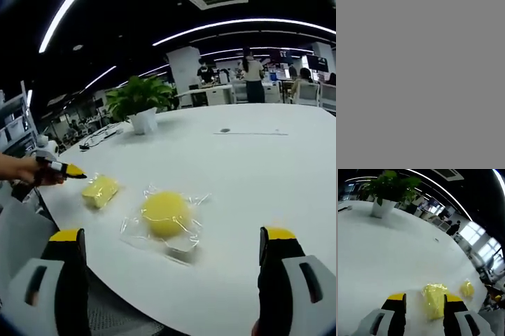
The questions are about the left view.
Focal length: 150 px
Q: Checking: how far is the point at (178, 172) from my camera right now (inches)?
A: 15.2 in
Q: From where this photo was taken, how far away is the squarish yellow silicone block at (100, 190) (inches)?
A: 13.8 in
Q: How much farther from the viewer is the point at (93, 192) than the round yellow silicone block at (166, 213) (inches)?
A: 4.7 in
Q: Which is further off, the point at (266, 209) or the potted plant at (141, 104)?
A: The potted plant at (141, 104)
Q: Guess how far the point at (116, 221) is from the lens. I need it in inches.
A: 11.5 in
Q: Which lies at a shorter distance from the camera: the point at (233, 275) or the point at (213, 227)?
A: The point at (233, 275)
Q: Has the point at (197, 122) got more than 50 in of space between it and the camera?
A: No
